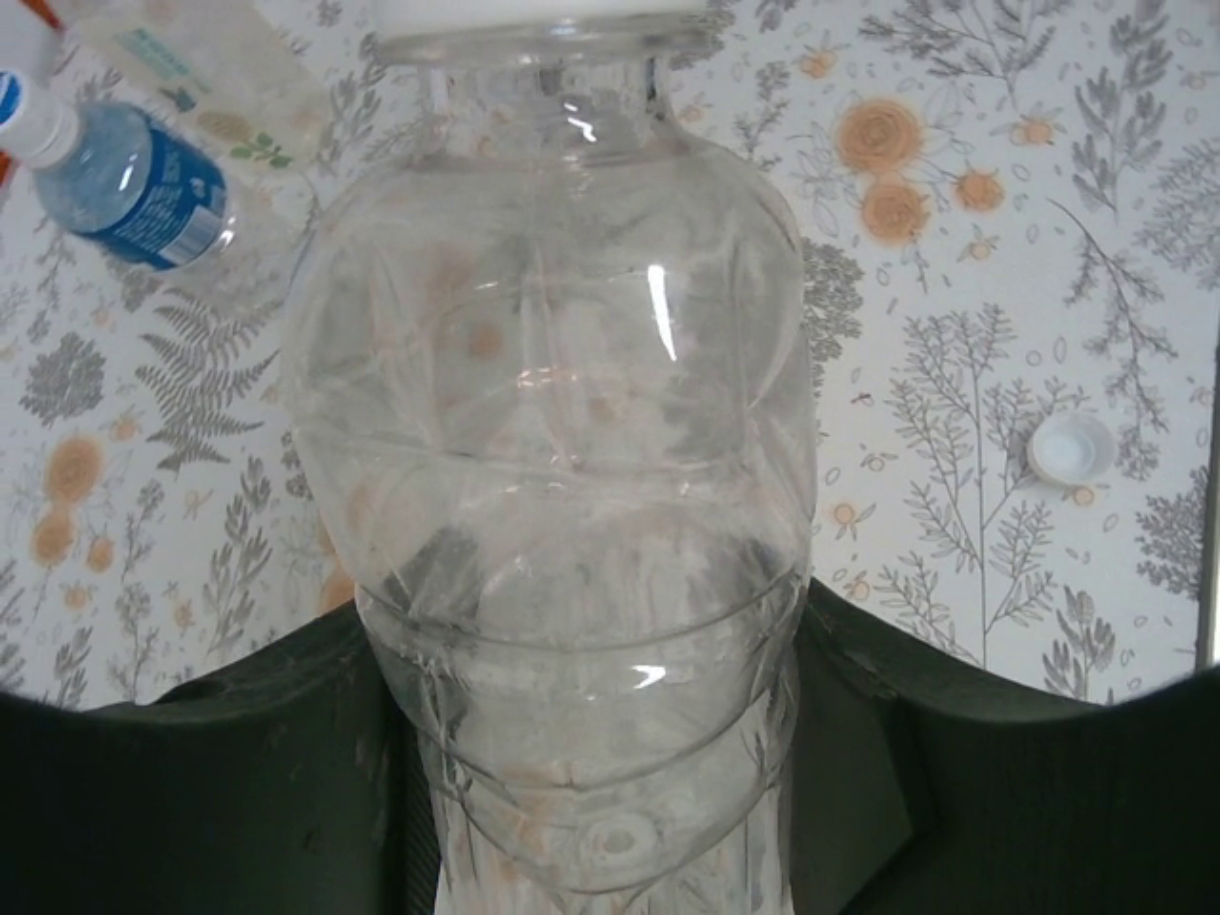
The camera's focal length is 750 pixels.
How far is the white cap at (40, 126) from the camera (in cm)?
28.1
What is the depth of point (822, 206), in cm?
36.2
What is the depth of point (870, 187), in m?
0.358
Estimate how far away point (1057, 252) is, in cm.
33.2
